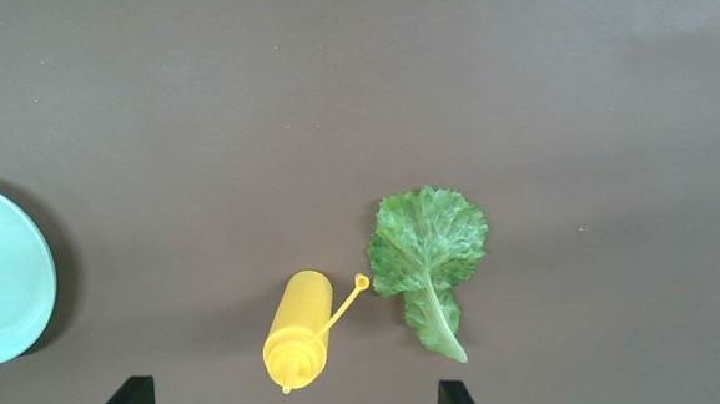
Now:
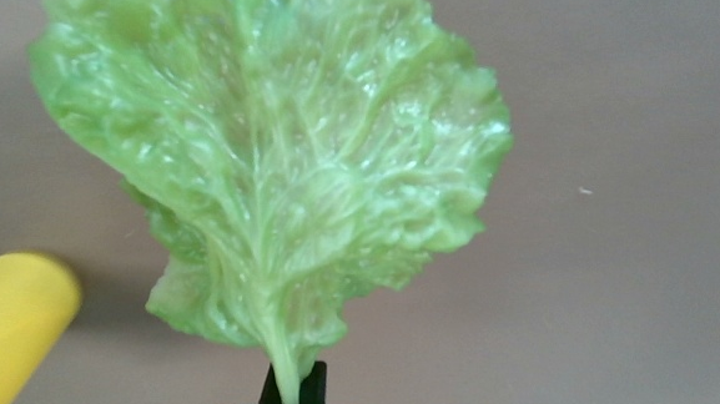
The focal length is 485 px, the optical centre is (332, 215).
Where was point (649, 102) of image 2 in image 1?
[600, 188]
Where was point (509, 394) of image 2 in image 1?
[559, 352]
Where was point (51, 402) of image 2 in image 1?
hidden
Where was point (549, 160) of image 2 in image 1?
[560, 216]
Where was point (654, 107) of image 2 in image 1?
[603, 190]
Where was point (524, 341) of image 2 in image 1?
[563, 315]
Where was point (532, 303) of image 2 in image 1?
[563, 292]
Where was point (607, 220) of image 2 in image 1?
[593, 244]
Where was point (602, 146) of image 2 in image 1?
[583, 208]
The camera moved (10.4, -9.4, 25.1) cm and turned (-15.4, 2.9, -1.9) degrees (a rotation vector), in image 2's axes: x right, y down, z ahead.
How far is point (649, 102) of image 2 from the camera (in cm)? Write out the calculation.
Same point in image 1: (600, 188)
Lens distortion: small
Without the rotation = (600, 188) rotated by (15.4, -2.9, 1.9) degrees = (584, 64)
Parallax in x = 584 - 649 = -65 px
Pixels from centre = 584 - 332 = 252 px
Depth = (focal length * move right - pixels from centre * move ahead) / parallax = (485 * 10.4 - 252 * 25.1) / (-65) = (5044 - 6325.2) / (-65) = -1281.2 / (-65) = 19.7 cm
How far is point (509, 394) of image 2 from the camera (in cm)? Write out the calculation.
Same point in image 1: (559, 352)
Lens distortion: small
Without the rotation = (559, 352) rotated by (15.4, -2.9, 1.9) degrees = (519, 223)
Parallax in y = 223 - 394 = -171 px
Pixels from centre = 223 - 215 = 8 px
Depth = (focal length * move down - pixels from centre * move ahead) / parallax = (485 * (-9.4) - 8 * 25.1) / (-171) = (-4559 - 200.8) / (-171) = -4759.8 / (-171) = 27.8 cm
